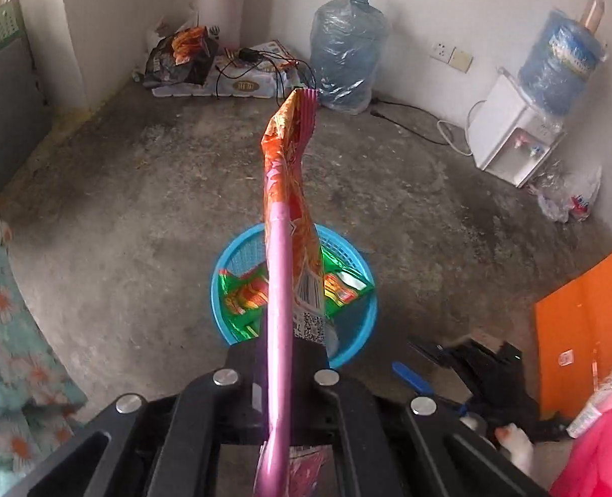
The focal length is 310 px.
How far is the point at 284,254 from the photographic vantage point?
9.8 cm

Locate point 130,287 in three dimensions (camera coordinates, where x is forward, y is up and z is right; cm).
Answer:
(61.9, -9.2, -39.6)

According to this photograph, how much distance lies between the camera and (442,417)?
66 mm

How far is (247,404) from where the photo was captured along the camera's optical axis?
0.247 feet

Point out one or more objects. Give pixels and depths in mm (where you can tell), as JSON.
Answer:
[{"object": "blue mesh basket", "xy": [357, 324]}, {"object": "green snack bag", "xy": [247, 299], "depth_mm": 466}, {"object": "white dispenser", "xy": [515, 137], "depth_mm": 925}, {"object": "orange folder", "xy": [589, 324]}]

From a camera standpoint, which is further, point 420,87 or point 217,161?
point 420,87

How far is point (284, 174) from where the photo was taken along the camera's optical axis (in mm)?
114

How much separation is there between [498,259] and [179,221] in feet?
3.203

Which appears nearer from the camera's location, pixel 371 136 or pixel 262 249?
pixel 262 249

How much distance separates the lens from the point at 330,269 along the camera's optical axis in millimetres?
485

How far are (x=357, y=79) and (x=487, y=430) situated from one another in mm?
1078

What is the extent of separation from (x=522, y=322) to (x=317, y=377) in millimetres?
1004

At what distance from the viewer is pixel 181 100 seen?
95.6cm

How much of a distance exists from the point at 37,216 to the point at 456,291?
121.4cm

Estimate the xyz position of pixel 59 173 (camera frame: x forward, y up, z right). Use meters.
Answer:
(0.716, 0.231, -0.760)

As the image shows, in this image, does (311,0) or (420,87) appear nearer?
(311,0)

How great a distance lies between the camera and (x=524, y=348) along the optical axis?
0.745m

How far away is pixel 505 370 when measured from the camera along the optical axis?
9.88 inches
